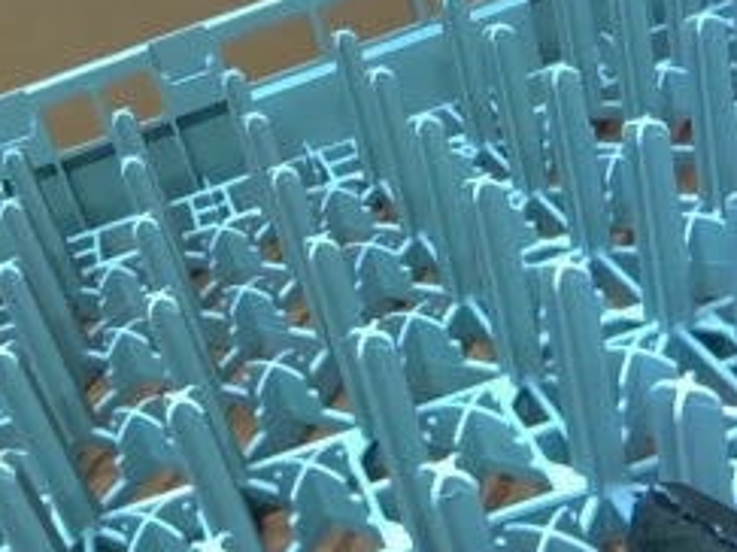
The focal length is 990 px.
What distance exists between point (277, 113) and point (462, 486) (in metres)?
0.297

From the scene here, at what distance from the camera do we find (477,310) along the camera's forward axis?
405 mm

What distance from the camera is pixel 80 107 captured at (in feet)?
1.610

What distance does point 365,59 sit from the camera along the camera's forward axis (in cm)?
45.6

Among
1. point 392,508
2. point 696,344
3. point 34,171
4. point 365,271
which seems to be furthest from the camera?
point 34,171

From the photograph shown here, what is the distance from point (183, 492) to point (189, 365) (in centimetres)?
4.5

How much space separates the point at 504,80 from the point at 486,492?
18.4 cm

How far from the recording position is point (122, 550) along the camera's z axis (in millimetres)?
332

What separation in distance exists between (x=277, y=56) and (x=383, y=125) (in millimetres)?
131

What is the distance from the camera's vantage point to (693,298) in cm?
36.3

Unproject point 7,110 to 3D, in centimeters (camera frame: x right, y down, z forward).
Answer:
(-17.8, -8.1, 46.1)

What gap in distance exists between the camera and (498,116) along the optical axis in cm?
48.0

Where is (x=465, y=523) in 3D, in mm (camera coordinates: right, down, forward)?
(19, 53, 230)

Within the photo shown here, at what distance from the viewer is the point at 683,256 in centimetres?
35.3

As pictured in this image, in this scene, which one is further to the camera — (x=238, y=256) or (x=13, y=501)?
(x=238, y=256)

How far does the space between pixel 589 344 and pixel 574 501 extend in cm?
4.8

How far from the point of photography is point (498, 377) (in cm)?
36.9

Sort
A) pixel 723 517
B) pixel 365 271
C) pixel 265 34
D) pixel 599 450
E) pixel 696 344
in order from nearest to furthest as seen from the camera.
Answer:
pixel 723 517, pixel 599 450, pixel 696 344, pixel 365 271, pixel 265 34

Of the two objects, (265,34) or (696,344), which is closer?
(696,344)

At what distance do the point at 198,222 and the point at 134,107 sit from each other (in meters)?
0.069

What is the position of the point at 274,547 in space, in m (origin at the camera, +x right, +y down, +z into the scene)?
(-0.032, 0.088, 0.333)

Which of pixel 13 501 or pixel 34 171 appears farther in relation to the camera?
pixel 34 171

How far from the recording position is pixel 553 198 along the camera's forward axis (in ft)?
1.467
